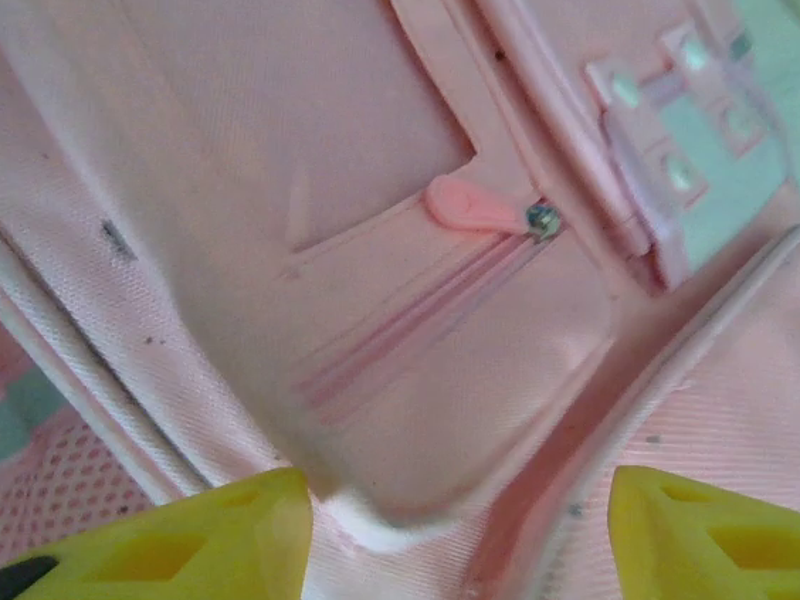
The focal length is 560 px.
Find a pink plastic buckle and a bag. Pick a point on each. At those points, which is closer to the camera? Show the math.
Pink plastic buckle: pixel (738, 122), depth ≈ 22.3 cm
Bag: pixel (387, 214), depth ≈ 13.3 cm
Compare the depths: 13.3 < 22.3
Closer: bag
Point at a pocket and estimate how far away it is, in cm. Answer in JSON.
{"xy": [753, 406], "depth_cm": 17.0}
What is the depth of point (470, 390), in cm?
12.8
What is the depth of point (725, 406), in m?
0.163
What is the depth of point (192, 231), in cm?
10.7
